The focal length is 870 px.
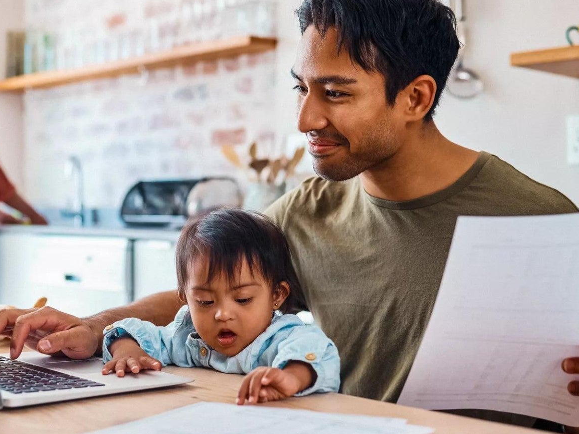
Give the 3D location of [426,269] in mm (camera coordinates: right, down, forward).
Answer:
(230, 89, 1462)

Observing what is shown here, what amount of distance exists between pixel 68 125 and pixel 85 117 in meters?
0.19

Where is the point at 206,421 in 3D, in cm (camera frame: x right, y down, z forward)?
(-8, 21, 87)

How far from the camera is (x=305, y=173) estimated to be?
3319mm

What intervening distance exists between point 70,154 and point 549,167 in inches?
116

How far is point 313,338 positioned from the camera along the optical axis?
1.16 m

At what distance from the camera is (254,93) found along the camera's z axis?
374 centimetres

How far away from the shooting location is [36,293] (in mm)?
3769

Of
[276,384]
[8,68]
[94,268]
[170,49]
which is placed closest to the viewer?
[276,384]

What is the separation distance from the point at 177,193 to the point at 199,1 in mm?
932

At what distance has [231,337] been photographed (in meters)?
1.27

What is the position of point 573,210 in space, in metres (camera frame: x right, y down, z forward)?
(0.49, -0.01, 1.50)

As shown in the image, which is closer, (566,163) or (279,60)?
(566,163)

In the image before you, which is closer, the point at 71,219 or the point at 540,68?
the point at 540,68

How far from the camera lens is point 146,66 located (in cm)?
406

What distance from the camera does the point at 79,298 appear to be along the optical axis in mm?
3523

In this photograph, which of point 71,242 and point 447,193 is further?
point 71,242

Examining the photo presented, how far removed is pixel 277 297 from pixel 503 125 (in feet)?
5.11

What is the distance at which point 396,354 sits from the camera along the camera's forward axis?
147 centimetres

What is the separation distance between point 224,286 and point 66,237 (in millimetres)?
2443

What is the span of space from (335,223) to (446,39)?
1.27 feet

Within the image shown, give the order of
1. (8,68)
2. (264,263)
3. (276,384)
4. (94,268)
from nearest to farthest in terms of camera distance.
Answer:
(276,384)
(264,263)
(94,268)
(8,68)

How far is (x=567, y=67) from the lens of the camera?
2468 mm
